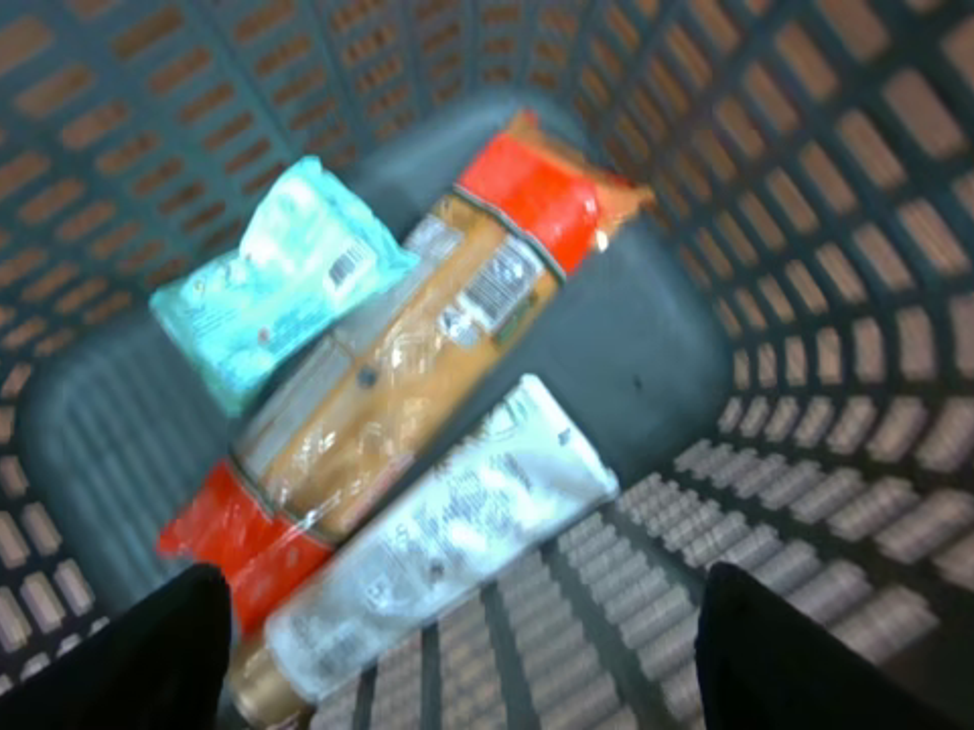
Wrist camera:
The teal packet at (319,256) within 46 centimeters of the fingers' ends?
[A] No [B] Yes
B

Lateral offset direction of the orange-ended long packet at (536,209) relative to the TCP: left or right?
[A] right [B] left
A

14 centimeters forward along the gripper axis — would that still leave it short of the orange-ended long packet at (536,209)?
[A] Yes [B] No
A

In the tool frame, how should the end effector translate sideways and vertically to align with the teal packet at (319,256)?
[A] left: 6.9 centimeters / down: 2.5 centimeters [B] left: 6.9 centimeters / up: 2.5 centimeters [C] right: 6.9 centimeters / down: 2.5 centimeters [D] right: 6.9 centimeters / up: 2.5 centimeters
A

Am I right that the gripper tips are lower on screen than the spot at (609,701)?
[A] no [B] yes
A

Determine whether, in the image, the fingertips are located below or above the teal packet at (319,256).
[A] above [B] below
B

